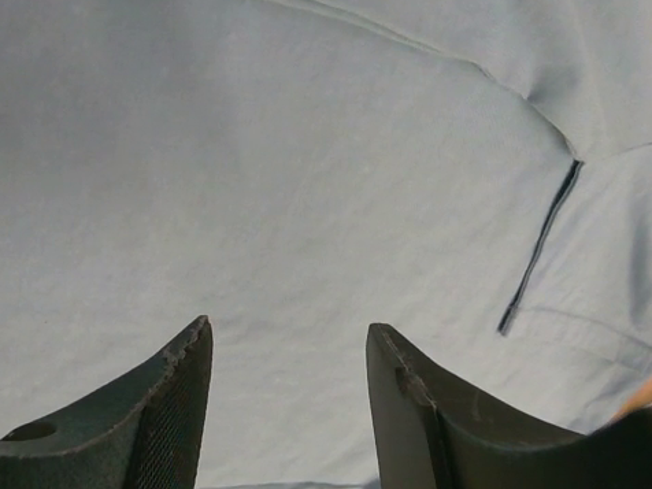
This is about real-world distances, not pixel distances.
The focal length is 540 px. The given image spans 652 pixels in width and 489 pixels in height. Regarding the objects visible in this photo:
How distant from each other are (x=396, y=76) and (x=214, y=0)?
0.08 meters

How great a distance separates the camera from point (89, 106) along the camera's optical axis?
0.594 ft

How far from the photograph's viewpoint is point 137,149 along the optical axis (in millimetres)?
196

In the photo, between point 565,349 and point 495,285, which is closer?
point 495,285

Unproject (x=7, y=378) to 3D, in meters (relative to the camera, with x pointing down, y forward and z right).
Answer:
(0.056, 0.215, -0.132)

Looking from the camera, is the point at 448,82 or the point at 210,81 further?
the point at 448,82

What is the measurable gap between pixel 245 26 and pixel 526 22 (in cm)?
13.4

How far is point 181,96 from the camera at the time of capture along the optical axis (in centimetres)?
19.4

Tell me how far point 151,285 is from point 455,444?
0.590 ft

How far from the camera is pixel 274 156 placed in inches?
8.76

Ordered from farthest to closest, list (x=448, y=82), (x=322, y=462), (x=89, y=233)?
(x=322, y=462) → (x=448, y=82) → (x=89, y=233)

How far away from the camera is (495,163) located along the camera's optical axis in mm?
282

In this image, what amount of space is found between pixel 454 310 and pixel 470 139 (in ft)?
0.36

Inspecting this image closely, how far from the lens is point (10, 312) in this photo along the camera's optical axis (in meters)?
0.20

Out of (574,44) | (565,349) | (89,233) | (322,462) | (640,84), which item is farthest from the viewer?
(565,349)

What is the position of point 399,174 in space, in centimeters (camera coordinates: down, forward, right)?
(-3.3, 25.7, 3.4)

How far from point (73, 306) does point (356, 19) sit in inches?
6.29

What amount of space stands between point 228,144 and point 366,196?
2.90 inches

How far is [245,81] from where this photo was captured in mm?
202

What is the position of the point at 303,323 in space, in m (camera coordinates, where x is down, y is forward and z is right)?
(0.041, 0.275, -0.012)

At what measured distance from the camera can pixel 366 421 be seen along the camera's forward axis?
0.34 meters

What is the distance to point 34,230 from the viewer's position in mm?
192

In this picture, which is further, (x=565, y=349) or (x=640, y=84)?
(x=565, y=349)
